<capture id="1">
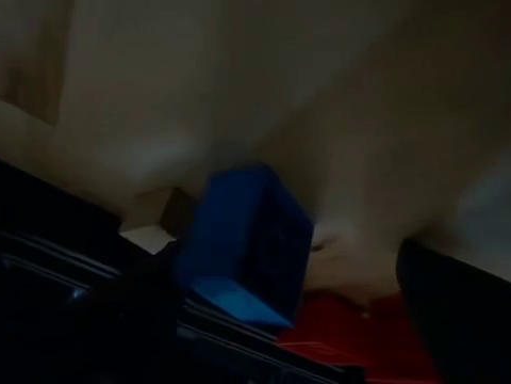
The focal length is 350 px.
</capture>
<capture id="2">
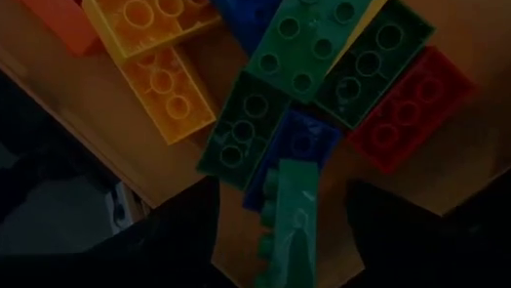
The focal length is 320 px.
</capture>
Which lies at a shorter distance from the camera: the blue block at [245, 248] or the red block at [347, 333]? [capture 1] blue block
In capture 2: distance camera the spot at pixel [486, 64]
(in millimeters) 174
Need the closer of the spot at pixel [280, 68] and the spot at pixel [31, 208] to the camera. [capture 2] spot at pixel [280, 68]
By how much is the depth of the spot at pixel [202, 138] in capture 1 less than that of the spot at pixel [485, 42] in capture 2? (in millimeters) 82
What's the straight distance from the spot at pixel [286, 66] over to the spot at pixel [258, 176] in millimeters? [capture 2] 70
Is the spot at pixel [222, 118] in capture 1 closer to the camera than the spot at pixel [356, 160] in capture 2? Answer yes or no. Yes.
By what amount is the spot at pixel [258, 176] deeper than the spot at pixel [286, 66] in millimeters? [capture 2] 45
